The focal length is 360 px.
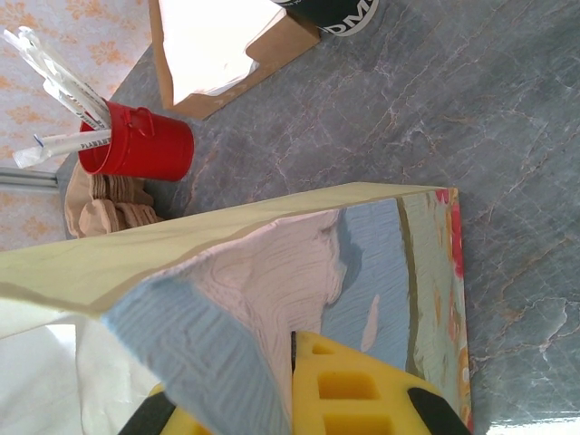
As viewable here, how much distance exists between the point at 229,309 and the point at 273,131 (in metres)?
0.362

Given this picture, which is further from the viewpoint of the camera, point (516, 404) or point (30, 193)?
point (30, 193)

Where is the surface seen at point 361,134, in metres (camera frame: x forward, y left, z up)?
(0.340, -0.065, 0.077)

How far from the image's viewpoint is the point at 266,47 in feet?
1.190

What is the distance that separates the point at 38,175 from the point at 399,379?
1.007 metres

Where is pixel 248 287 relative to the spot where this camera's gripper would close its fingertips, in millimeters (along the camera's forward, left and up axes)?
(-18, 10, 20)

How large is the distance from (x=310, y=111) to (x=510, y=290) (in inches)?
9.80

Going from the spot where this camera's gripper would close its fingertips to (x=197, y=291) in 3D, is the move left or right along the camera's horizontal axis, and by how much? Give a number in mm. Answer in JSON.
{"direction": "left", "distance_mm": 17}

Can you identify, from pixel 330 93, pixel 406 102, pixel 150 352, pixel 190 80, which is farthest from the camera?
pixel 190 80

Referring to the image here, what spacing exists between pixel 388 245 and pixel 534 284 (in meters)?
0.173

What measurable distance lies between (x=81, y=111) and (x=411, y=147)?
0.336m

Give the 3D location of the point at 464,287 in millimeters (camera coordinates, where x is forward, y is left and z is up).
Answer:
(279, -135, -58)

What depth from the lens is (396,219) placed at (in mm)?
156

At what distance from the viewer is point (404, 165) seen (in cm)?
31.2

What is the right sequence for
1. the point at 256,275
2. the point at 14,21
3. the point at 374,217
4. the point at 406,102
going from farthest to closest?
the point at 14,21
the point at 406,102
the point at 374,217
the point at 256,275

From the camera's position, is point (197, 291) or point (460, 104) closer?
point (197, 291)

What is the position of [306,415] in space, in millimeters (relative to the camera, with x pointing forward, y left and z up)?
(56, -2, -32)

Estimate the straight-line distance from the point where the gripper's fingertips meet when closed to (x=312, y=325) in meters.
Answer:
0.010

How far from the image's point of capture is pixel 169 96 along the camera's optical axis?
0.452 m

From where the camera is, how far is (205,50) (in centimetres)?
41.8

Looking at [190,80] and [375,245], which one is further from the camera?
[190,80]

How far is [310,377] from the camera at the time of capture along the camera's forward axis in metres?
0.067

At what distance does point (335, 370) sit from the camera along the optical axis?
71mm

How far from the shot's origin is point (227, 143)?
0.456m

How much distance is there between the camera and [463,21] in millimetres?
285

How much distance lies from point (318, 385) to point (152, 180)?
55.3 centimetres

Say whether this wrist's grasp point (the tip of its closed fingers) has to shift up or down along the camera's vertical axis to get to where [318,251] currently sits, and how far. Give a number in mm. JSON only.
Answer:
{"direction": "up", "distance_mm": 24}
